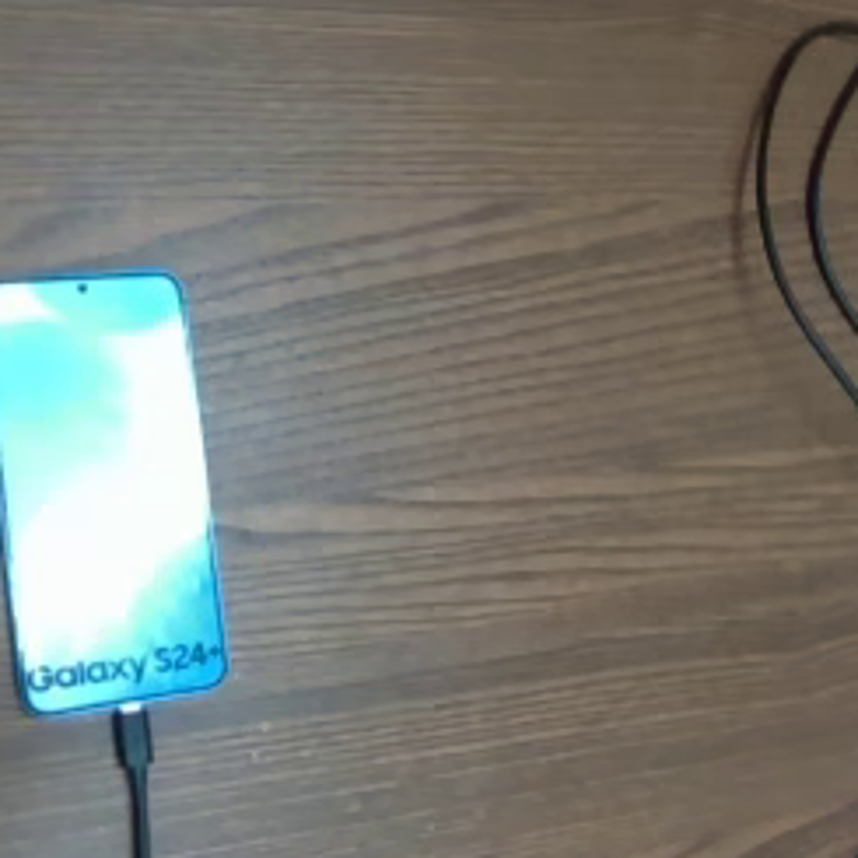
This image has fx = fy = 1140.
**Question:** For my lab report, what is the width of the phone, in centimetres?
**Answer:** Somewhere near 7.4 centimetres.

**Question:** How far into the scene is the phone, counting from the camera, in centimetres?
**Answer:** 41.5 centimetres, roughly.

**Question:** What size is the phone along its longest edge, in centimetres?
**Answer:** Best guess, 15.5 centimetres.

